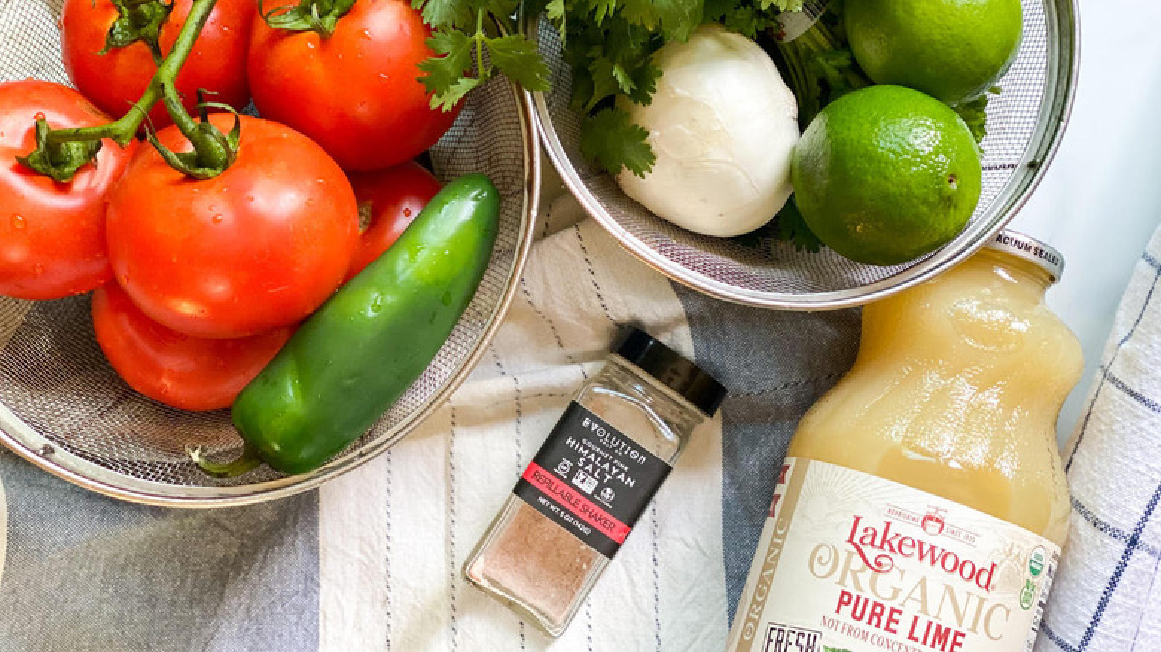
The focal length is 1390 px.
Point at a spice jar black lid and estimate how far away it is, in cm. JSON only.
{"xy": [673, 371], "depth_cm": 50.6}
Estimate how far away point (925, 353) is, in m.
0.494
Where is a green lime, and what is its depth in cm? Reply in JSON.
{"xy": [886, 174], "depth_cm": 42.6}
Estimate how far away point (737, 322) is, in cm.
54.2
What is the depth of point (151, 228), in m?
0.399
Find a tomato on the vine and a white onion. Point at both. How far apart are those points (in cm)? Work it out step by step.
Tomato on the vine: pixel (232, 232), depth: about 40.2 cm
White onion: pixel (716, 136), depth: about 45.4 cm
Difference across the image: about 14.9 cm
Depth difference = 45.4 - 40.2 = 5.2 cm
Distance = sqrt(difference across the image^2 + depth difference^2) = sqrt(14.9^2 + 5.2^2) = 15.8 cm
